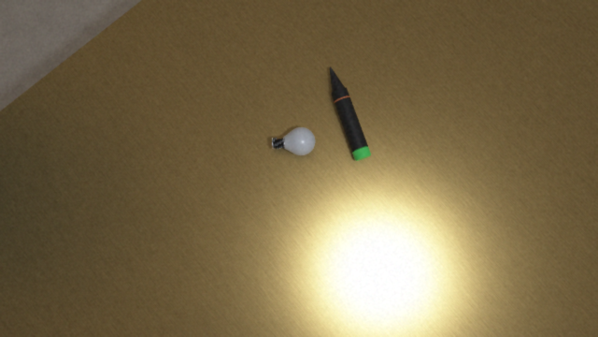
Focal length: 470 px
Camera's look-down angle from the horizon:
82 degrees
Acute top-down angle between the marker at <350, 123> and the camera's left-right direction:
71 degrees
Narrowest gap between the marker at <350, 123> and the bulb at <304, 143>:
0.030 m
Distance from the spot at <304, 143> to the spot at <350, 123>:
0.051 m
